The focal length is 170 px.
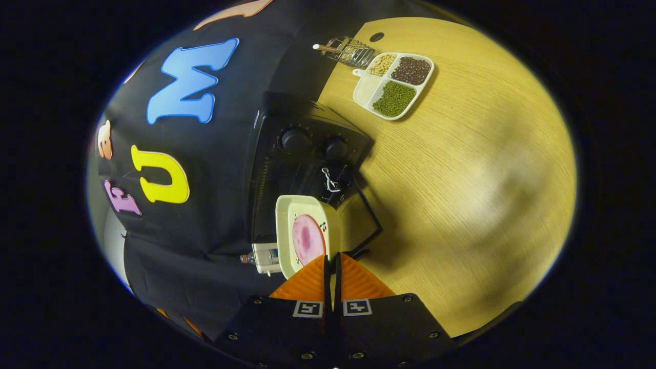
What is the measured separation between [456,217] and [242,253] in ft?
2.908

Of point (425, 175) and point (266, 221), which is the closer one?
point (425, 175)

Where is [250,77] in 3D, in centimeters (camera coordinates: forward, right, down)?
(32.1, -22.4, -35.9)

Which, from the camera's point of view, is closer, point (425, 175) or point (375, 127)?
point (425, 175)

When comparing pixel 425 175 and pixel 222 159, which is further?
pixel 222 159

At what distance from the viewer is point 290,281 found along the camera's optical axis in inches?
3.67

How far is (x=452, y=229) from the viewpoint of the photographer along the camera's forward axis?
0.154m

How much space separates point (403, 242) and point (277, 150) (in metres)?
0.239

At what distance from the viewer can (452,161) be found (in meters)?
0.157

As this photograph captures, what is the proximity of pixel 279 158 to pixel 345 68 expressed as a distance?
0.365 metres

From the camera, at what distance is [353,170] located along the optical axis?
12.75 inches

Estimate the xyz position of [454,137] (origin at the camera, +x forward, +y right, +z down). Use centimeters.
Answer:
(15.0, 15.6, -7.2)

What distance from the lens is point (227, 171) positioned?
1.730 ft

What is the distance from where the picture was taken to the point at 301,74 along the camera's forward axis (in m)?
0.367

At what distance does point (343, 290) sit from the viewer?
83mm

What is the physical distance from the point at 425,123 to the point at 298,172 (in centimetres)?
21.2

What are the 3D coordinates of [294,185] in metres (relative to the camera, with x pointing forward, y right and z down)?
(0.274, -0.058, -0.004)

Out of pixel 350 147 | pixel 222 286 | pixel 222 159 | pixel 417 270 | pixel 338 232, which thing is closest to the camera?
pixel 338 232

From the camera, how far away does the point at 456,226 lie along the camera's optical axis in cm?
14.9

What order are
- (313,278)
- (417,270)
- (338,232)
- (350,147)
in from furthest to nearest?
(350,147) → (417,270) → (338,232) → (313,278)

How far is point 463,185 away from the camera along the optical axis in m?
0.144

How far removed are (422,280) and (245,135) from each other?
0.611m

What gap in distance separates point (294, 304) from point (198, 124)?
1.888 feet
